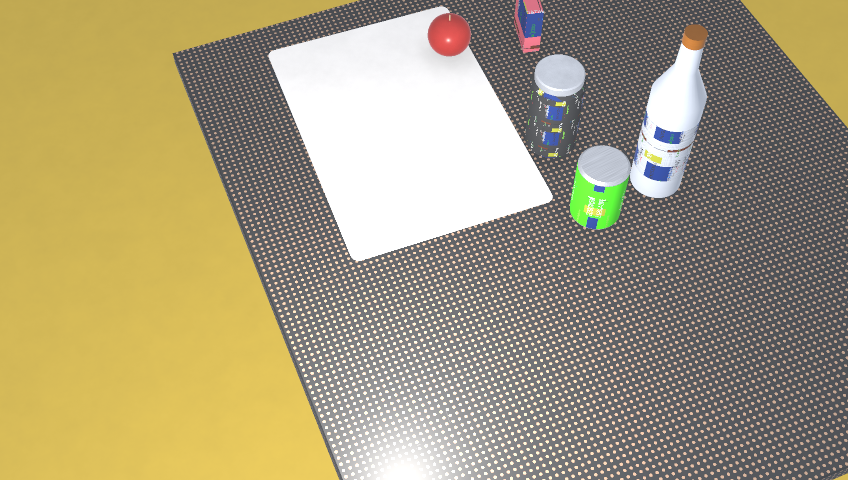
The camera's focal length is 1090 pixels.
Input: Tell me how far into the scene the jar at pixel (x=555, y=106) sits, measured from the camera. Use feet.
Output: I'd estimate 5.2 ft.
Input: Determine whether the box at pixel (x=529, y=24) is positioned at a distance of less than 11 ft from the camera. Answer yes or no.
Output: Yes
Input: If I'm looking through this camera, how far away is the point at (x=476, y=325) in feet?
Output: I'd estimate 4.9 ft.
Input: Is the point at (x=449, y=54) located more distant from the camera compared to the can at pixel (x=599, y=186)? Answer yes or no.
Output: Yes
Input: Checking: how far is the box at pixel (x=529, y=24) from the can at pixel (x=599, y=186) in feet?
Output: I'd say 1.2 ft.
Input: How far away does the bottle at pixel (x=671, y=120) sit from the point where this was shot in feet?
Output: Around 4.9 ft.
